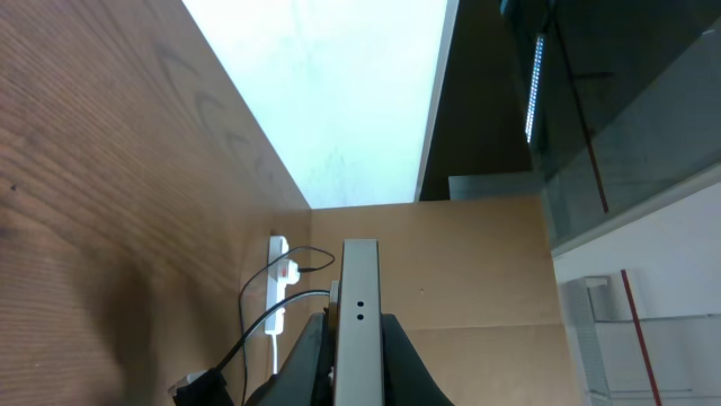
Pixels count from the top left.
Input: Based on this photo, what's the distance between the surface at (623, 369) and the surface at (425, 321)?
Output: Just about 2.66 m.
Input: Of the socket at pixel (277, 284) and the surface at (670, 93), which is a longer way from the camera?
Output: I think the surface at (670, 93).
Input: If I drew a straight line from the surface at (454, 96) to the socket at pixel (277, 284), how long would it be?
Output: Best guess: 2.25 m.
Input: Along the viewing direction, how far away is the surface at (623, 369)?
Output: Roughly 2.81 m.
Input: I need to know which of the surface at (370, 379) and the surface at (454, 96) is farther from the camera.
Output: the surface at (454, 96)
